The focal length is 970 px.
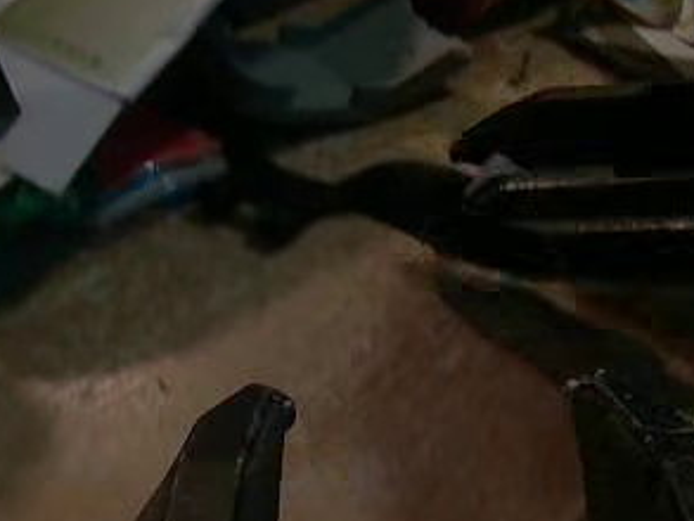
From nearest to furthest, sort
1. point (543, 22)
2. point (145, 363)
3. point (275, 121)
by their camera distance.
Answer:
point (145, 363) < point (275, 121) < point (543, 22)

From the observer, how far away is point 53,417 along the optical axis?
0.698 feet

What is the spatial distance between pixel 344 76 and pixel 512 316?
0.358 feet

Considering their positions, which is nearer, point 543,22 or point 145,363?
point 145,363

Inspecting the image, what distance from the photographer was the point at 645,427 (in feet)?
0.305

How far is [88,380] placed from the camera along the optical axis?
0.724 ft

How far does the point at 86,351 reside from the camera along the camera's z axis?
0.228 metres

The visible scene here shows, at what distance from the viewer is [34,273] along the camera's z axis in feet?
0.808

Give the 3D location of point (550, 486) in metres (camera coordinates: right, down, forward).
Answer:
(0.042, 0.047, 0.202)

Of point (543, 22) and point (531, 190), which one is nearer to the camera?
point (531, 190)

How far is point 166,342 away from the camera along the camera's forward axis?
0.756ft

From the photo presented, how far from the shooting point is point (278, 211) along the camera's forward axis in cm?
26.7

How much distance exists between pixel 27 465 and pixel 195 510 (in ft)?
0.435

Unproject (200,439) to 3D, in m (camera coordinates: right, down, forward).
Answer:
(-0.014, 0.017, 0.093)

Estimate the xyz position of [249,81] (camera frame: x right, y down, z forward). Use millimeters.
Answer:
(-27, -50, 276)

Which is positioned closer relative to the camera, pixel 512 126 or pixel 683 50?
pixel 512 126

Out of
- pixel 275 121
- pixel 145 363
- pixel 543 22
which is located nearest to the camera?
pixel 145 363

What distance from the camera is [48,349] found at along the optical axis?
0.746 ft

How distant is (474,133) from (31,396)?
12.6 cm

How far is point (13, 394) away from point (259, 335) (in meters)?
0.057

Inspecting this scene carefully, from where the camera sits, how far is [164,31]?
0.797 feet

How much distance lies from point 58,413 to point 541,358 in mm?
110
